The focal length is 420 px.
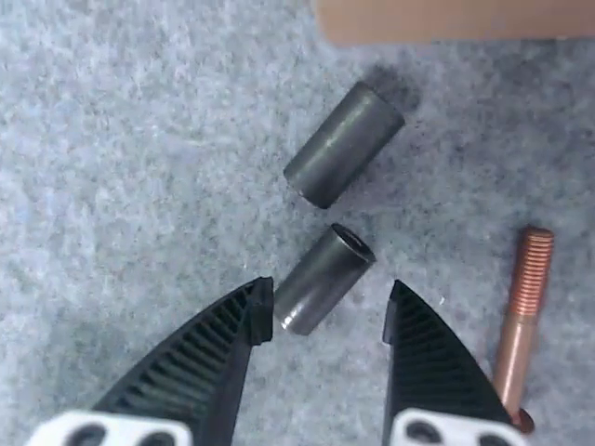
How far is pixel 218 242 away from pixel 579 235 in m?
0.117

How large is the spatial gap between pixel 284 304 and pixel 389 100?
70 mm

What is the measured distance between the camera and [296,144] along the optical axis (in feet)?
0.433

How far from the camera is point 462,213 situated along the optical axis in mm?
134

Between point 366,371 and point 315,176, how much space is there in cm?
7.8

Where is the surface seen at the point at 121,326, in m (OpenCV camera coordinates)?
(-0.068, 0.038, 0.155)

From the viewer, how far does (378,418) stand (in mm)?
159

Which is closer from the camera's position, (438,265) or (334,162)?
(334,162)

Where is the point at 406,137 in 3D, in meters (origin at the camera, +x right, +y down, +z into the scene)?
(0.031, -0.027, 0.129)

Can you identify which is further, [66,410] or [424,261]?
[66,410]

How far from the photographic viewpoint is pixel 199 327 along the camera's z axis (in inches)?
4.13

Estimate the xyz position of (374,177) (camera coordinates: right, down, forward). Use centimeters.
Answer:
(2.2, -1.5, 13.3)

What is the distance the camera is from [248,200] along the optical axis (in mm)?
138

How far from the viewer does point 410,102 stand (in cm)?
12.6

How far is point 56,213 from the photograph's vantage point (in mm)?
143

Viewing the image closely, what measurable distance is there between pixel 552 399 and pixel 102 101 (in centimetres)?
18.5

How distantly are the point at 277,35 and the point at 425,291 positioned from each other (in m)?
0.094

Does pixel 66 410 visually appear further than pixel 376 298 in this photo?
Yes

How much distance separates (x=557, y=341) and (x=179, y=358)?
12.6cm

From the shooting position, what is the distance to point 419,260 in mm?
140

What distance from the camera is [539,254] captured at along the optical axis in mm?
129

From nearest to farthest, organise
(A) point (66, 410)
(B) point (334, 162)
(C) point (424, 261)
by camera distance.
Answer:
1. (B) point (334, 162)
2. (C) point (424, 261)
3. (A) point (66, 410)

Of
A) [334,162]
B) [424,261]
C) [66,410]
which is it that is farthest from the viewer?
[66,410]
